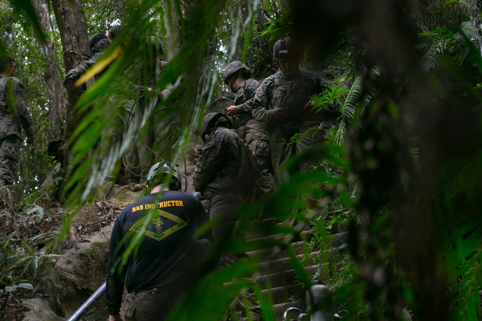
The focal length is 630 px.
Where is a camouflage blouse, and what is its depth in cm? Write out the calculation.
Position in the image: (285, 96)
Opposite edges: (252, 113), (320, 77)
Size in pixels = sqrt((320 - 252)^2 + (113 - 77)^2) = 77 px
True size: about 59.3 cm
Depth = focal length * true size / size in pixels = 630 * 59.3 / 77 = 485.2 cm
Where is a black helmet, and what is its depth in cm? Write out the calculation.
Position in the image: (163, 173)
Opposite edges: (148, 173), (180, 178)
Size in pixels = sqrt((180 - 148)^2 + (178 - 173)^2) = 32 px
True size: about 24.3 cm
Depth = focal length * true size / size in pixels = 630 * 24.3 / 32 = 478.4 cm
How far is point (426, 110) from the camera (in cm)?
440.5
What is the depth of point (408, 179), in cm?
440.5
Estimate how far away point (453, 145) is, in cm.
439.7
